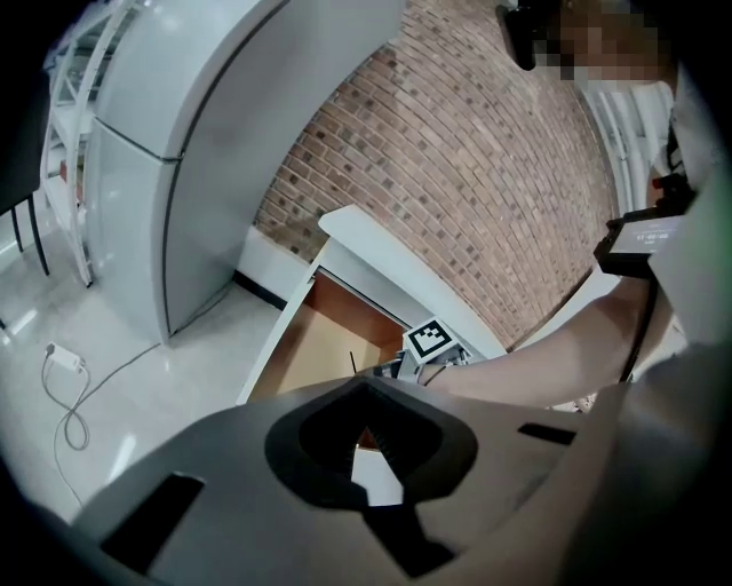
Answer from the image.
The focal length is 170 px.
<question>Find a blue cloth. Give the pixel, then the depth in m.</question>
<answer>There isn't a blue cloth in this view.</answer>
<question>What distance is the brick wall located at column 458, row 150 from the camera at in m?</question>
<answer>It's about 0.605 m away.</answer>
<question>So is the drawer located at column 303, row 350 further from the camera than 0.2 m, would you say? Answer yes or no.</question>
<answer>Yes</answer>
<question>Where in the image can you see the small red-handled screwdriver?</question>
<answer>No small red-handled screwdriver in view, so I can't say.</answer>
